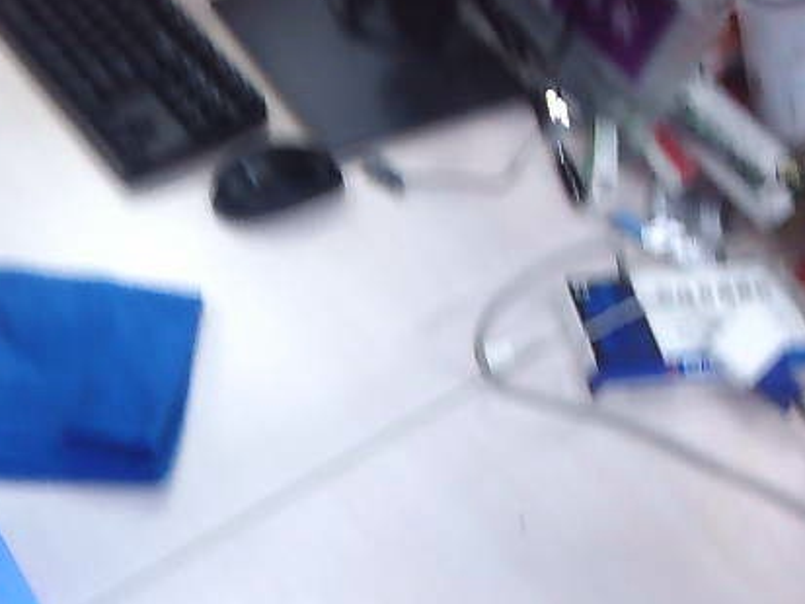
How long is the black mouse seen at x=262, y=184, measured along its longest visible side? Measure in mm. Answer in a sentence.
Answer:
Taking its longest dimension, the black mouse seen at x=262, y=184 measures about 106 millimetres.
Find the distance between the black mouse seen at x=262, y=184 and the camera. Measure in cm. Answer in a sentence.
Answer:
Seen from the camera, the black mouse seen at x=262, y=184 lies at a depth of 68.0 centimetres.
